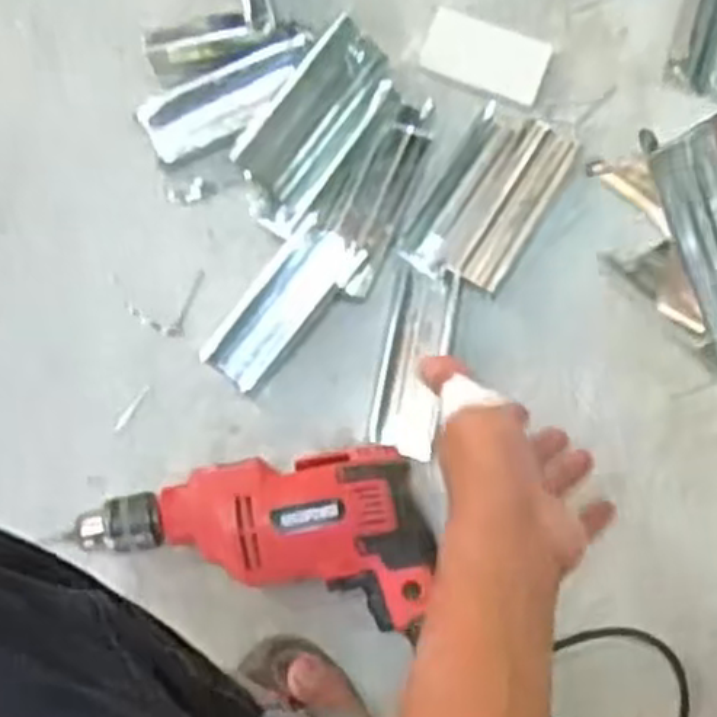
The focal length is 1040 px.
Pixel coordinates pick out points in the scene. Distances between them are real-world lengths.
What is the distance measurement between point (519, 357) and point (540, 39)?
25.1 centimetres

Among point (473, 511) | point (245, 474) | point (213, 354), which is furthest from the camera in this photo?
point (213, 354)

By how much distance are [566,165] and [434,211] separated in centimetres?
10.8

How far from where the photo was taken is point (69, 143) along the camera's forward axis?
2.665 ft

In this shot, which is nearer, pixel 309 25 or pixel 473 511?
pixel 473 511

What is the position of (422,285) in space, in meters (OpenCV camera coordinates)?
(0.048, -0.054, 0.778)

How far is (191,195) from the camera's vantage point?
31.24 inches

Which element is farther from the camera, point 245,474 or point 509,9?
point 509,9

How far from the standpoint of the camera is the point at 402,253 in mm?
779

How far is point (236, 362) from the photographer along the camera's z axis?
0.771 metres

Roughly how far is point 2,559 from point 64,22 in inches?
24.39

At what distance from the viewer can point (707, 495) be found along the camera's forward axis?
2.422ft

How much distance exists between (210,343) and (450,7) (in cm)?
32.0

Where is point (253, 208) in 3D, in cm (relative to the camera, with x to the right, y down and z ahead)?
(-7.7, -11.0, 78.8)

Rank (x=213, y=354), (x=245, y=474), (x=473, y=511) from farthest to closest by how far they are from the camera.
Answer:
(x=213, y=354), (x=245, y=474), (x=473, y=511)

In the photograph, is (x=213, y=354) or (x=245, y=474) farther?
(x=213, y=354)

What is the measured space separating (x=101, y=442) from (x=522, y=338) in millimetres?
320

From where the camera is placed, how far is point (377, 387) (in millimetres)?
765

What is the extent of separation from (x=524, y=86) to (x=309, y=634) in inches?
17.44

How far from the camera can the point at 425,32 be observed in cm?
81.6

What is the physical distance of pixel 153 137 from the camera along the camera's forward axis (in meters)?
0.795

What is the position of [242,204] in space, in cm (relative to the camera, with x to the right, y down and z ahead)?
(-8.5, -11.3, 78.9)

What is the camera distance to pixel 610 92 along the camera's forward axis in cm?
80.2
